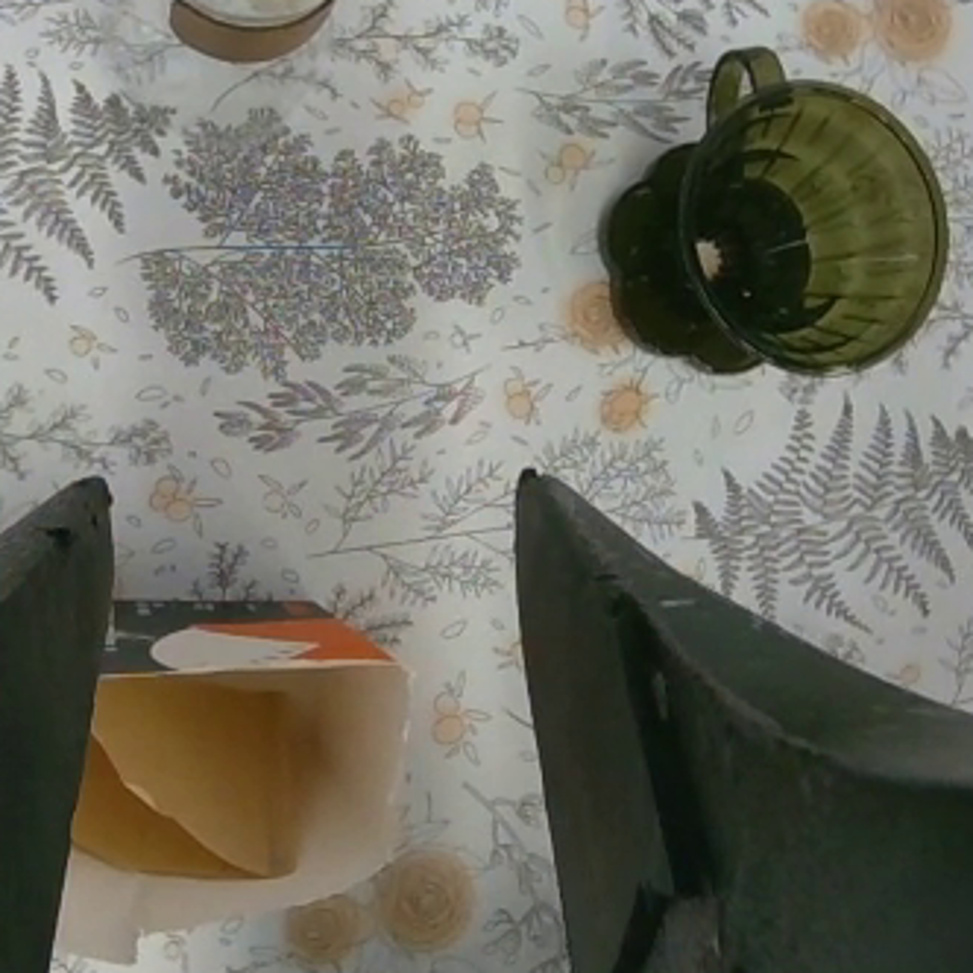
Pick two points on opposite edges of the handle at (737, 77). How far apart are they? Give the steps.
Physical size ≈ 2.8 cm
Endpoints: (706, 97), (774, 56)
Apparent size = sqrt((774 - 706)^2 + (97 - 56)^2) = 79 px
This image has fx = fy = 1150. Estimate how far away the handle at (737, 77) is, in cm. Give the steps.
Distance from the camera = focal length * physical size / apparent size = 1150 * 2.8 / 79 = 40.8 cm
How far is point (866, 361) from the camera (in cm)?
40.6
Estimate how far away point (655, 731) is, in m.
0.087
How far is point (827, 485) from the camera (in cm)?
49.0
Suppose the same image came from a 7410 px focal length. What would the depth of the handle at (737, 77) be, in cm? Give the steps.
Distance from the camera = focal length * physical size / apparent size = 7410 * 2.8 / 79 = 262.6 cm
